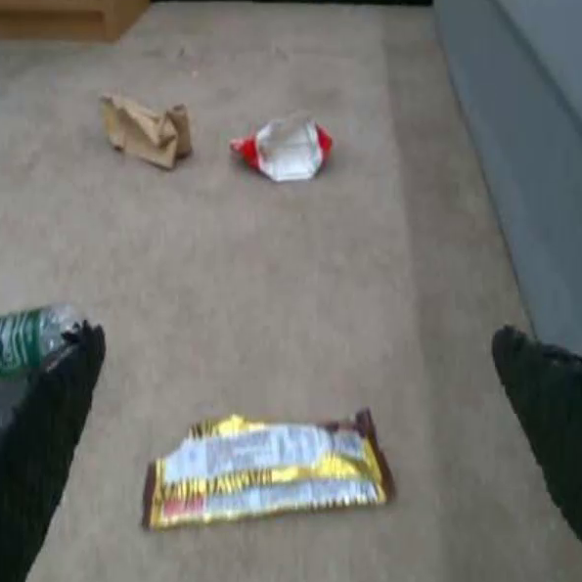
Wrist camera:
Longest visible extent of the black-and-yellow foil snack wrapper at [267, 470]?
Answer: 20.4 cm
